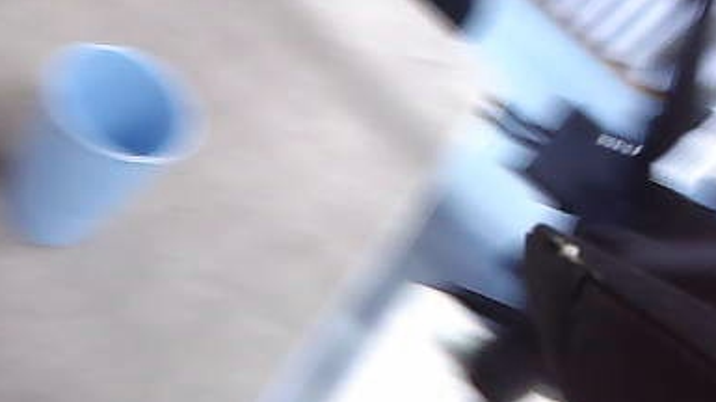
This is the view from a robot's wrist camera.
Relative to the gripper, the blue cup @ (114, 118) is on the left.
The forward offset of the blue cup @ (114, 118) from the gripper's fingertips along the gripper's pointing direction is 34.5 cm.
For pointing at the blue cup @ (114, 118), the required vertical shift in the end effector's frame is down.
